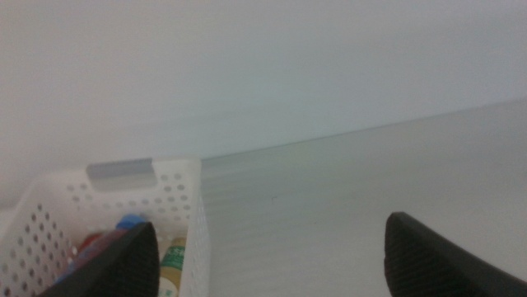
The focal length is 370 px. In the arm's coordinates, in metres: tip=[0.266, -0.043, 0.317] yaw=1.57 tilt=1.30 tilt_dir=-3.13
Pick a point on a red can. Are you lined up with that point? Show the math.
Red can: at (91, 244)
Where the gripper would land, going straight down: below the image
Offset right in the image ≈ -0.201 m
Offset up in the image ≈ 0.185 m
Image right, in the arm's axes = (cos(yaw), sin(yaw)) = (cos(1.57), sin(1.57)) = (0.001, 1.000)
Image up, in the arm's axes = (-sin(yaw), cos(yaw)) = (-1.000, 0.001)
Move = offset right · image right + offset up · image up = -0.201 · (0.001, 1.000) + 0.185 · (-1.000, 0.001) = (-0.185, -0.201) m
New position = tip + move = (0.266, -0.043) + (-0.185, -0.201) = (0.081, -0.244) m
Distance to move = √((-0.185)² + (-0.201)²) = 0.273 m
Lined up (within 0.02 m)? 0.273 ≥ 0.02, so no
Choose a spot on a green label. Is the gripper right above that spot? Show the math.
Green label: at (173, 261)
Where the gripper would land, going straight down: below the image
Offset right in the image ≈ -0.119 m
Offset up in the image ≈ 0.179 m
Image right, in the arm's axes = (cos(yaw), sin(yaw)) = (cos(1.57), sin(1.57)) = (0.001, 1.000)
Image up, in the arm's axes = (-sin(yaw), cos(yaw)) = (-1.000, 0.001)
Move = offset right · image right + offset up · image up = -0.119 · (0.001, 1.000) + 0.179 · (-1.000, 0.001) = (-0.179, -0.119) m
New position = tip + move = (0.266, -0.043) + (-0.179, -0.119) = (0.087, -0.162) m
Distance to move = √((-0.179)² + (-0.119)²) = 0.215 m
Lined up (within 0.02 m)? 0.215 ≥ 0.02, so no
